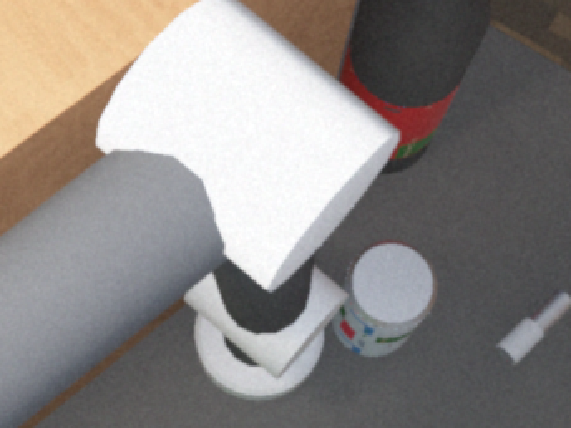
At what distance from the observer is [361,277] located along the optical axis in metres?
0.889

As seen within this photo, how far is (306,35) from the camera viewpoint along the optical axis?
25.19 inches

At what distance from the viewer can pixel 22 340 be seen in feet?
1.401

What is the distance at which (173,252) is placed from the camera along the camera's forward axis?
1.425ft

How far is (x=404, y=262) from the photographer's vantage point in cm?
89.3

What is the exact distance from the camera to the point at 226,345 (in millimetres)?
950

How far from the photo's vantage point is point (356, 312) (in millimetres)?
888

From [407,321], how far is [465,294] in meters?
0.147

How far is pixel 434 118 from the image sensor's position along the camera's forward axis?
93.3 centimetres

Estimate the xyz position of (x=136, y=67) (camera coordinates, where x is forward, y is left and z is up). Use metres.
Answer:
(0.432, 0.051, 0.051)

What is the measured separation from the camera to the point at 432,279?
2.924 ft

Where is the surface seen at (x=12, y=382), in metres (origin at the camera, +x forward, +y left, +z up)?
(0.430, 0.093, -0.058)

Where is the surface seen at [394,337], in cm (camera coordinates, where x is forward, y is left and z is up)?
(91.6, -8.0, -9.1)

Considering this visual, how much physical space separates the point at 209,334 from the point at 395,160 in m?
0.206
